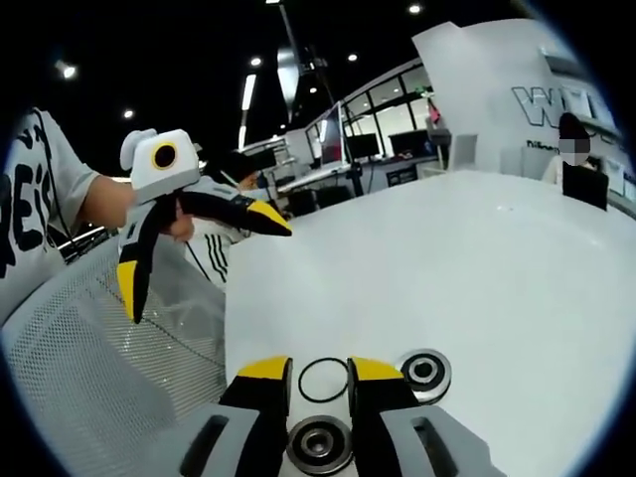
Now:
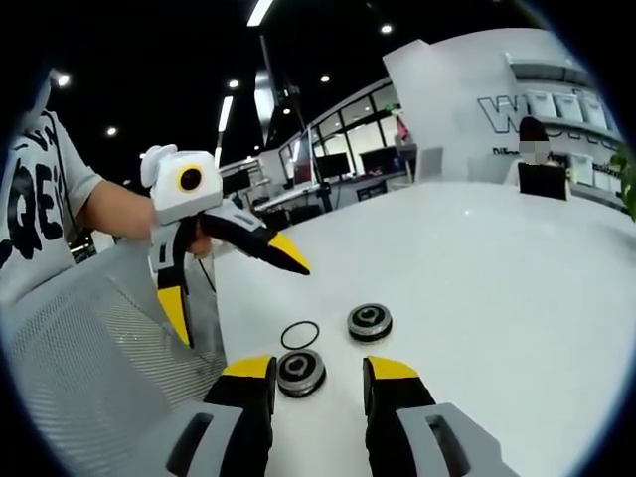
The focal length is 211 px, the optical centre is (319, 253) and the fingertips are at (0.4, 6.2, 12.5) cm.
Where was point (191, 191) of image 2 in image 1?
[166, 168]
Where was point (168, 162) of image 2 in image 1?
[143, 142]
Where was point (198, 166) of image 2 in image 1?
[172, 143]
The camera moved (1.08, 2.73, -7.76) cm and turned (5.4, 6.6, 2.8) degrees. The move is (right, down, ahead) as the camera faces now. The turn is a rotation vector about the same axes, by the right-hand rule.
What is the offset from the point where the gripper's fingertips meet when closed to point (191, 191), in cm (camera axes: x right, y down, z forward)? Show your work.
Same point in image 1: (166, 168)
Lens distortion: too large to triangulate
Depth by eye ≈ 17.5 cm
Right of the camera ≈ -12.8 cm
Down from the camera ≈ -6.2 cm
Offset = (right, down, depth) - fingertips = (-12.8, -6.2, 17.5) - (0.4, 6.2, 12.5) = (-13.2, -12.4, 5.0) cm
Between the fingers? no
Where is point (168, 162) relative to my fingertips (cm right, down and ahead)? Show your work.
Same point in image 1: (143, 142)
Lens distortion: too large to triangulate
Depth by eye ≈ 15.2 cm
Right of the camera ≈ -14.7 cm
Down from the camera ≈ -8.9 cm
Offset = (right, down, depth) - fingertips = (-14.7, -8.9, 15.2) - (0.4, 6.2, 12.5) = (-15.1, -15.1, 2.7) cm
Between the fingers? no
